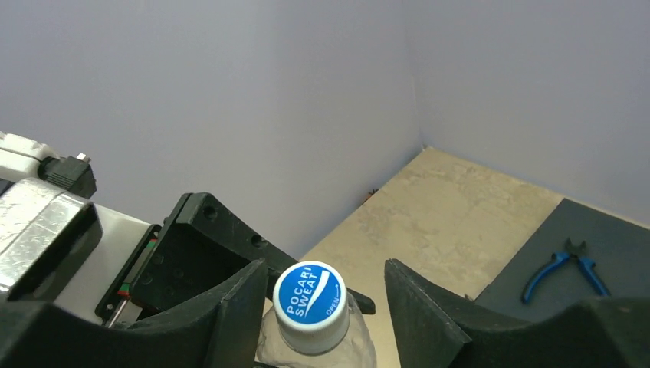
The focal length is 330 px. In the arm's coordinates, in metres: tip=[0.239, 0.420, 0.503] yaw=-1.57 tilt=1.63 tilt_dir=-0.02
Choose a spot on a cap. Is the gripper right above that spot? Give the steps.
Cap: pixel (310, 291)
Where the gripper would land: (348, 314)
Offset right in the image ≈ -0.005 m
Offset up in the image ≈ -0.014 m (measured parallel to the ground, though from here the point appears above the landing spot)
Image right, in the arm's axes = (cos(yaw), sin(yaw)) = (cos(-1.57), sin(-1.57)) = (0.001, -1.000)
Image up, in the arm's axes = (-sin(yaw), cos(yaw)) = (1.000, 0.001)
Move = offset right × image right + offset up × image up = -0.005 × (0.001, -1.000) + (-0.014) × (1.000, 0.001) = (-0.014, 0.005) m
Goal = tip + move = (0.239, 0.420) + (-0.014, 0.005) = (0.225, 0.425) m
Length of the move = √((-0.014)² + 0.005²) = 0.015 m
Lined up (within 0.02 m)? 0.015 < 0.02, so yes
